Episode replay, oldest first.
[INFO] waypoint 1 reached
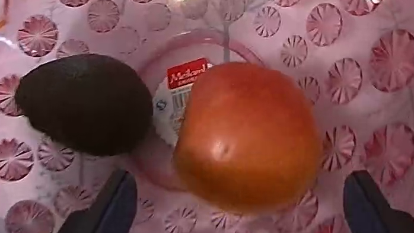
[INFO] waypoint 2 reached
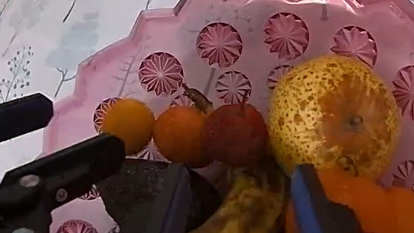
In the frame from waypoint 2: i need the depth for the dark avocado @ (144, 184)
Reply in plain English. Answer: That's 7.2 inches.
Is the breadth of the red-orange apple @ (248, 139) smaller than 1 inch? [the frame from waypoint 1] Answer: no
